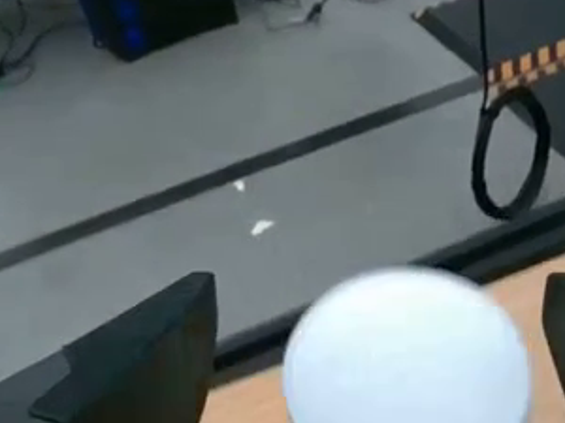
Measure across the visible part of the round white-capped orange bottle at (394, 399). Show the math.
Real size: about 4.3 cm
Edges: (285, 399), (532, 399)
Size in pixels = 532 - 285 = 247 px
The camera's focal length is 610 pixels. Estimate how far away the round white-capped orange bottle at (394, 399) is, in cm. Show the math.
Depth = focal length * real size / size in pixels = 610 * 4.3 / 247 = 10.6 cm
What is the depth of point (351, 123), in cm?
167.8
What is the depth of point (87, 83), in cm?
205.5
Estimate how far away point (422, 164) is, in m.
1.512
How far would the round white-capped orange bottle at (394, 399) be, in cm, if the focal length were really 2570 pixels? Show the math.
Depth = focal length * real size / size in pixels = 2570 * 4.3 / 247 = 44.7 cm
